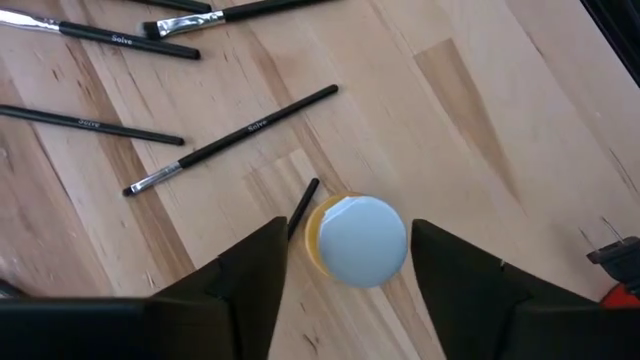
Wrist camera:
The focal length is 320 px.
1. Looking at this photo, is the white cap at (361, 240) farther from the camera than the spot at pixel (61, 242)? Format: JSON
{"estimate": false}
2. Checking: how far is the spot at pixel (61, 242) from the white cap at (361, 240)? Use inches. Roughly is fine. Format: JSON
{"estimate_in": 7}
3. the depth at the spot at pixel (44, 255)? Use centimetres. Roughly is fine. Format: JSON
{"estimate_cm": 18}
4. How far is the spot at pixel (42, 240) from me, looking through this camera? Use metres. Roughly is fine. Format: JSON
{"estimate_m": 0.18}
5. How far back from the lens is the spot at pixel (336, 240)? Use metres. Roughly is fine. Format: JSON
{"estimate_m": 0.10}
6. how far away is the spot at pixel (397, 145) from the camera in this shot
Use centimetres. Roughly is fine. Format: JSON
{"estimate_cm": 20}
